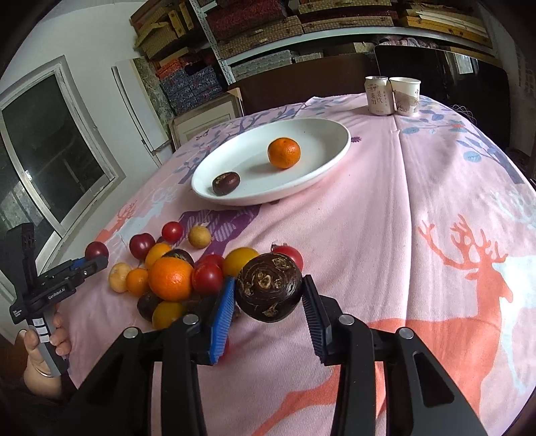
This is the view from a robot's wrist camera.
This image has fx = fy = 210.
Measuring in pixels up from the bottom edge of the photo, is the dark brown knobby round fruit at (268, 283) at a lesser height than the paper cup at (406, 90)?
(A) yes
(B) no

(A) yes

If this image were shown on a transparent display and viewed from its front, is the paper cup at (406, 90) to the right or left of the dark brown knobby round fruit at (268, 283)?
(A) right
(B) left

(A) right

After a horizontal flip of the image, would the red tomato at (207, 276) sit on the right side of the paper cup at (406, 90)?
(A) yes
(B) no

(A) yes

If someone said the paper cup at (406, 90) is nearer the camera than the dark brown knobby round fruit at (268, 283), would they be right or wrong?
(A) right
(B) wrong

(B) wrong

Cutting a taut straight cable from the camera to each object, which object, the red tomato at (207, 276) or the paper cup at (406, 90), gets the shorter cable?
(A) the red tomato
(B) the paper cup

(A) the red tomato

